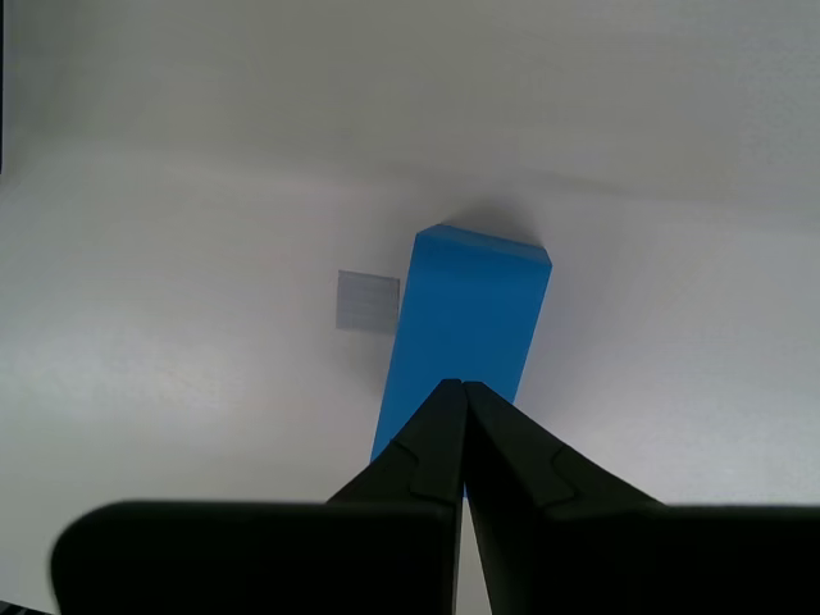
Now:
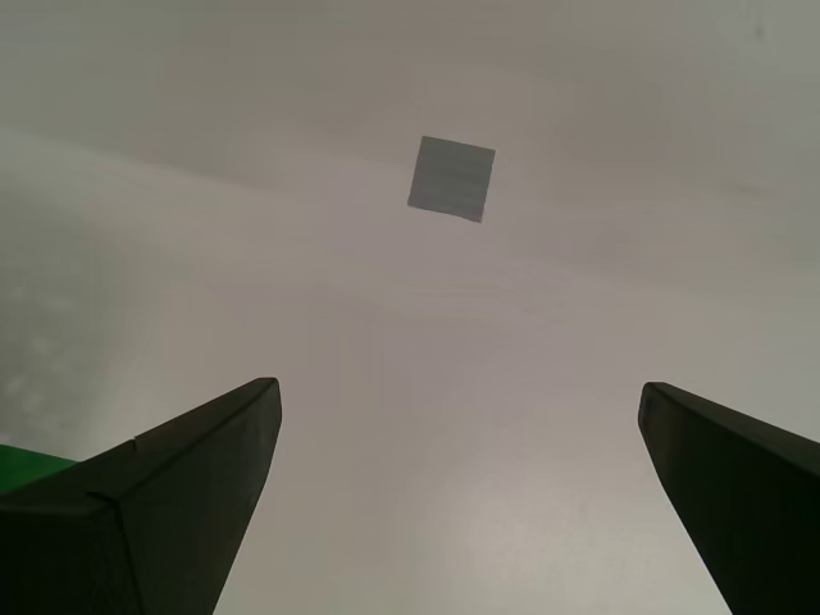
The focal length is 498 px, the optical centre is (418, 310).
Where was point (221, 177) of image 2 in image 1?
out of view
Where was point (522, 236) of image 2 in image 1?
out of view
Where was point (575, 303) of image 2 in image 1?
out of view
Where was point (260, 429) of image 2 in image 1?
on the gripper
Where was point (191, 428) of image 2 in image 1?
on the gripper
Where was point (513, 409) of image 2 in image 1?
out of view
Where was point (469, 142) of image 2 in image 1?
out of view
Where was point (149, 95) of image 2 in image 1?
out of view
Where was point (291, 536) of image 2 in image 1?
out of view
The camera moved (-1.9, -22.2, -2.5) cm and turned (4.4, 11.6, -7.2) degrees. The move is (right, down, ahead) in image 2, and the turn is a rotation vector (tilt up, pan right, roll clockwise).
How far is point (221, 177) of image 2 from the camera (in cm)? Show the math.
In image 1: out of view, so can't triangulate
Estimated depth ≈ 17.2 cm
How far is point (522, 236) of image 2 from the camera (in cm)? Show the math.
In image 1: out of view, so can't triangulate
Estimated depth ≈ 17.6 cm
